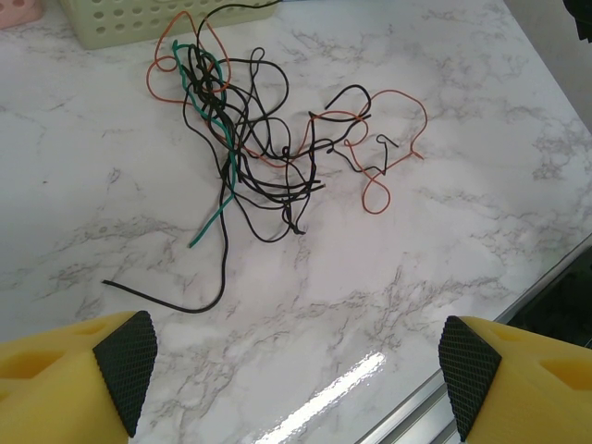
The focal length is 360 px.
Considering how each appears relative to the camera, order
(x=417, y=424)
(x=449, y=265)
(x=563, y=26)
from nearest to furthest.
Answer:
(x=417, y=424) → (x=449, y=265) → (x=563, y=26)

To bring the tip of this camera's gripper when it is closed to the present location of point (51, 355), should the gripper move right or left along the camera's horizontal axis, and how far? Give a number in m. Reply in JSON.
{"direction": "left", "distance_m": 0.049}

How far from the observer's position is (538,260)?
0.42 m

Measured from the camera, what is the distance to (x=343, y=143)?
1.212 feet

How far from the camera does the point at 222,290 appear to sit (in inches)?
11.10

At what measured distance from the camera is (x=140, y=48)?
321mm

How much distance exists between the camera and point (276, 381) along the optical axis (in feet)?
0.91

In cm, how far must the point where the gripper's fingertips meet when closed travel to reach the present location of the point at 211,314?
19.6

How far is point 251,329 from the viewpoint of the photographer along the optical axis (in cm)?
28.2

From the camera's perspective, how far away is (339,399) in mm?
290

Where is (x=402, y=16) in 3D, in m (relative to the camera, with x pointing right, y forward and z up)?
(0.143, 0.470, 0.269)

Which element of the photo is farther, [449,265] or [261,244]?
[449,265]

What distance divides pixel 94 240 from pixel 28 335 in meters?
0.07

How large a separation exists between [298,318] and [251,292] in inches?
1.77

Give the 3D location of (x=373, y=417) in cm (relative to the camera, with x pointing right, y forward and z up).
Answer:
(6.5, 29.5, -16.2)

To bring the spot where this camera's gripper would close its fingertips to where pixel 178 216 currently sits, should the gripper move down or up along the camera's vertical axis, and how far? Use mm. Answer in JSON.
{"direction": "up", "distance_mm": 33}

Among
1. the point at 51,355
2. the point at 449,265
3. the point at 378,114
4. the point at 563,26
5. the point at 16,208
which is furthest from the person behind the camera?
the point at 563,26

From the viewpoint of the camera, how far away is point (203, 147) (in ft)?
1.03

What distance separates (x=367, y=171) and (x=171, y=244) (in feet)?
0.67

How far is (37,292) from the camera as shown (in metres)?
0.24

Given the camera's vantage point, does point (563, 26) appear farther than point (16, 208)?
Yes

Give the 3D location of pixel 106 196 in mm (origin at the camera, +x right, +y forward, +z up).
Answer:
(-143, 274, 19)

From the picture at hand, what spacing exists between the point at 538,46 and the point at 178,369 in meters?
0.71

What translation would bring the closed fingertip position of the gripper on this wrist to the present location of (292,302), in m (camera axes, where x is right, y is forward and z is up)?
(-0.002, 0.205, -0.038)

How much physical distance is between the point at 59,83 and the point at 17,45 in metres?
0.04

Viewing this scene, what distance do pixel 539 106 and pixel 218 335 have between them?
0.55m

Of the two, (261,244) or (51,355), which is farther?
(261,244)
